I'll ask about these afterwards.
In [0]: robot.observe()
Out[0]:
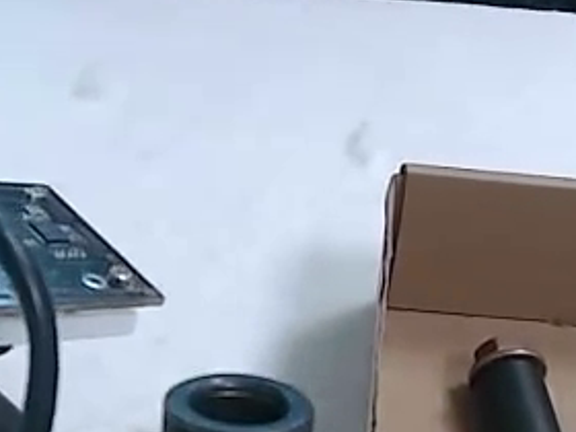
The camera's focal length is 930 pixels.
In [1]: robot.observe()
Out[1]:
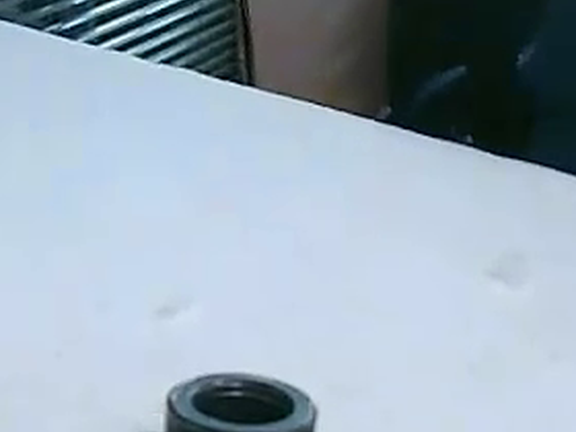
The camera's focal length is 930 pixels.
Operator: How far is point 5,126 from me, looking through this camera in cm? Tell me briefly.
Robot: Close to 44.3cm.
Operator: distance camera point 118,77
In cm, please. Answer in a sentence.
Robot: The camera is 49.3cm from point 118,77.
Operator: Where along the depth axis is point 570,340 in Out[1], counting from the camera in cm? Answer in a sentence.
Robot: I'd say 33.6cm.
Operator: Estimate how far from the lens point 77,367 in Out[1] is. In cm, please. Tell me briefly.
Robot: About 30.9cm.
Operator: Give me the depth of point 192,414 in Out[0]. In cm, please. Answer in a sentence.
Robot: I'd estimate 11.4cm.
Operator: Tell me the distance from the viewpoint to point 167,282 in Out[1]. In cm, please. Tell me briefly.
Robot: Approximately 35.0cm.
